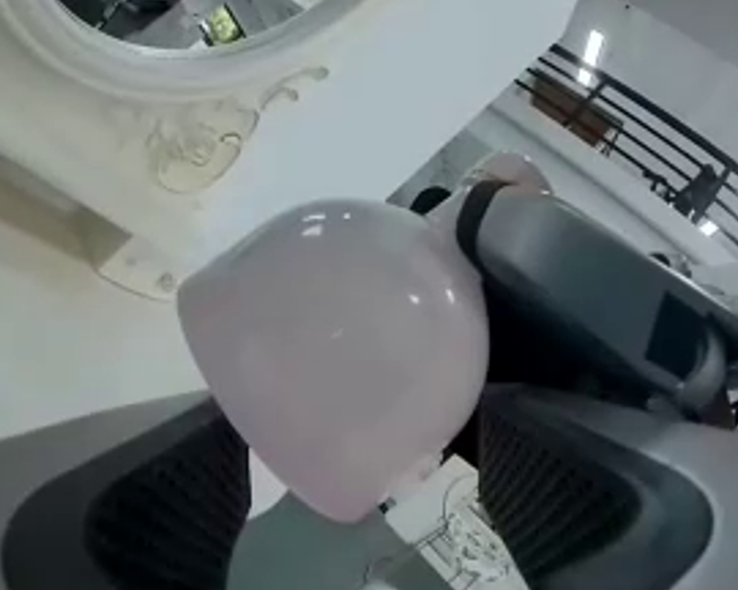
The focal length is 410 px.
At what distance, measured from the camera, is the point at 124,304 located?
1.572 feet

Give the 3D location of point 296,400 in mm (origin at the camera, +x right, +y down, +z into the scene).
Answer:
(-17, 25, 98)

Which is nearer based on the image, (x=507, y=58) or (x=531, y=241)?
(x=531, y=241)

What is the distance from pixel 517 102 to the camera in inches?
125.04

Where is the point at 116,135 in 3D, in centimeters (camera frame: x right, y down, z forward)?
(-31.1, -17.9, 43.0)

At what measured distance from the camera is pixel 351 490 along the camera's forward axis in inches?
4.26

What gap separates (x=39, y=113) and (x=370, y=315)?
1.513 ft

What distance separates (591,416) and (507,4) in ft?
3.209

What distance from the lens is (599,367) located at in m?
0.105

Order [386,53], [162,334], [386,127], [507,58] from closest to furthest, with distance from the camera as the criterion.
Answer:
[162,334]
[386,53]
[386,127]
[507,58]

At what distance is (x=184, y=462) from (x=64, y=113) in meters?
0.458

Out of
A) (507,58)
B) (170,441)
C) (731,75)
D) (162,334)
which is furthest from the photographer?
(731,75)

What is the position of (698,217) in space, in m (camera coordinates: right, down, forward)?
(2.681, -0.494, 2.784)

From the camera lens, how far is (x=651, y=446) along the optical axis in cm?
7.5

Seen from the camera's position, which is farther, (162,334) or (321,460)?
(162,334)

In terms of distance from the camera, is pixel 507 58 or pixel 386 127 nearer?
pixel 386 127

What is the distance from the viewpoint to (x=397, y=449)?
0.107 m

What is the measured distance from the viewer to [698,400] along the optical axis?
4.35 inches

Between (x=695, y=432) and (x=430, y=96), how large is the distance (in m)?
0.908

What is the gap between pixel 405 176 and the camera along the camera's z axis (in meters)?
1.107

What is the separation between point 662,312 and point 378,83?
2.296 ft

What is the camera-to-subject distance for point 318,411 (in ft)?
0.326

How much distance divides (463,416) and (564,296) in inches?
1.62
